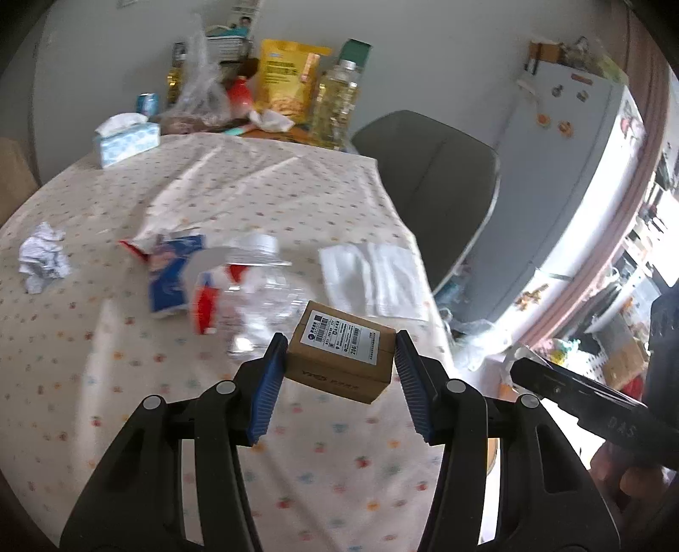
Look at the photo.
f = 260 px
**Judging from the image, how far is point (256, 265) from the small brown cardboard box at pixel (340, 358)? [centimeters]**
10.0 centimeters

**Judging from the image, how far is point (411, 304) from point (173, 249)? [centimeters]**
22.3 centimeters

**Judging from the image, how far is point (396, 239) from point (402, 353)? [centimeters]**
25.1 centimeters

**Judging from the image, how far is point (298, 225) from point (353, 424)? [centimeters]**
22.4 centimeters

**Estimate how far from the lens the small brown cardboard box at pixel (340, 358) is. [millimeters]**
104 millimeters

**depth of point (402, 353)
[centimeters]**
10.3 centimeters

